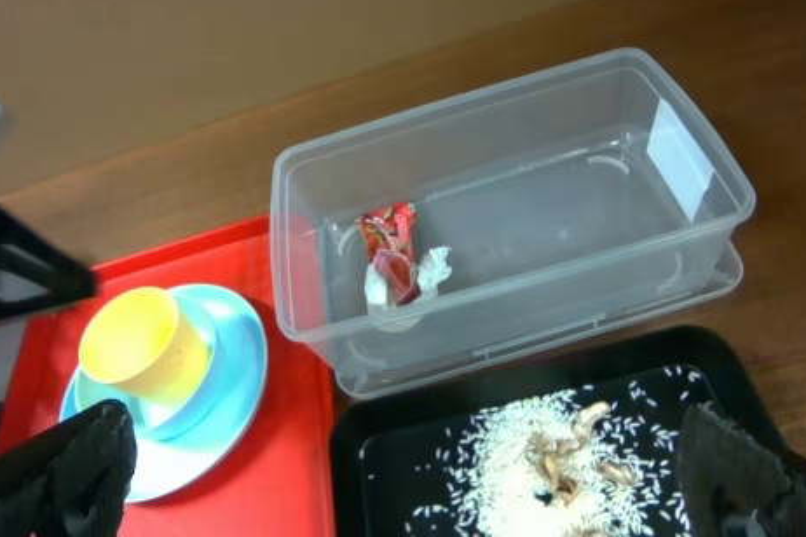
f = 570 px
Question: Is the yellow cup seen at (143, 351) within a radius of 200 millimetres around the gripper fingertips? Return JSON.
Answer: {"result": false}

